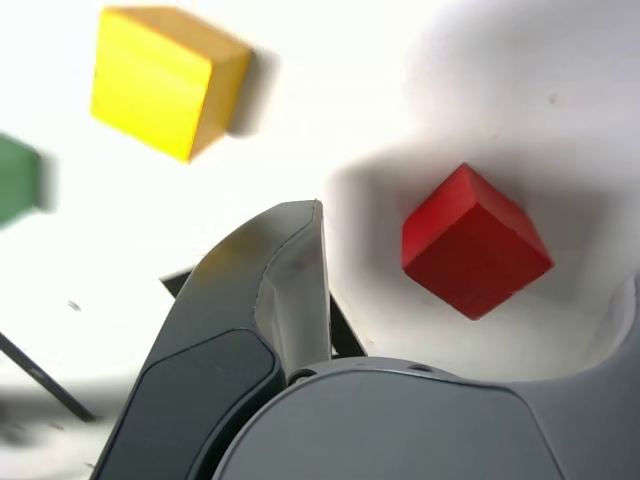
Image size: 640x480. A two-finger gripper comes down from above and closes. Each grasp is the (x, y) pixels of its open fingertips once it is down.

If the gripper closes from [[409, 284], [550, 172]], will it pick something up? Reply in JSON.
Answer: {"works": true}

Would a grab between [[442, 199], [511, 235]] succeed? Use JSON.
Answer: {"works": false, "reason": "too_narrow"}

